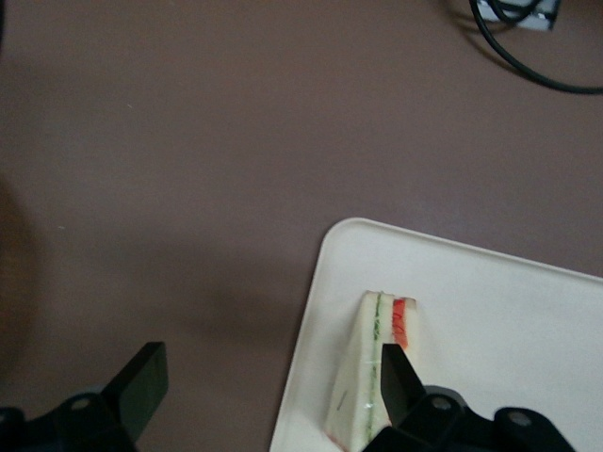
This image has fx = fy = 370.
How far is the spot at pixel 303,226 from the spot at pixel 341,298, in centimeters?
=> roughly 8 cm
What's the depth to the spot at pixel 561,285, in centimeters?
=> The camera is 35 cm from the spot at pixel 561,285.
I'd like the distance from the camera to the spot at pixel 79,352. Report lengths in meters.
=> Around 0.36 m.
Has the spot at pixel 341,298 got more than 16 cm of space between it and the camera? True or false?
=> true
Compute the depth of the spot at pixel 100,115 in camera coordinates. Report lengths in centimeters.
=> Roughly 37 cm.
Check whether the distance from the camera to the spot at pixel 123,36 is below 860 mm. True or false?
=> true
